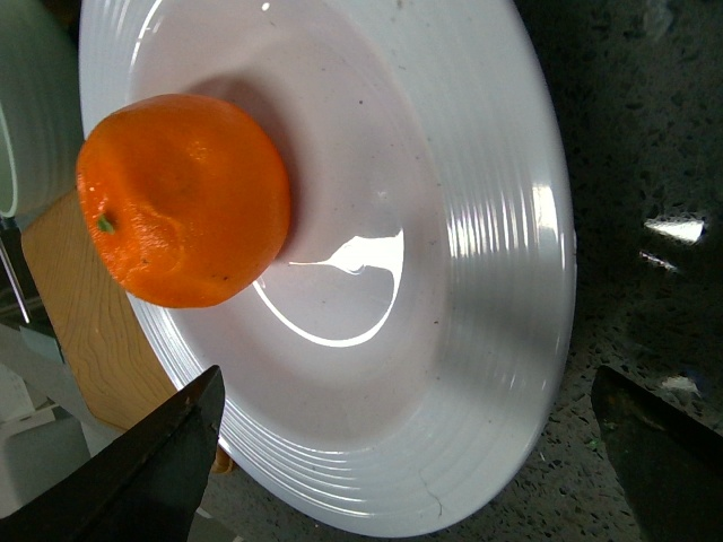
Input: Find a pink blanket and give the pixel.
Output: I don't see any pink blanket in this image.
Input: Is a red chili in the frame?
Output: nope
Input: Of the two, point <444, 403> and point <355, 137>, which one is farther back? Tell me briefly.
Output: I think point <355, 137>.
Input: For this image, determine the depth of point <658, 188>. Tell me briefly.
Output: It's roughly 9.7 centimetres from the lens.
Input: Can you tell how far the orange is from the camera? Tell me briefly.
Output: Somewhere near 13.4 centimetres.
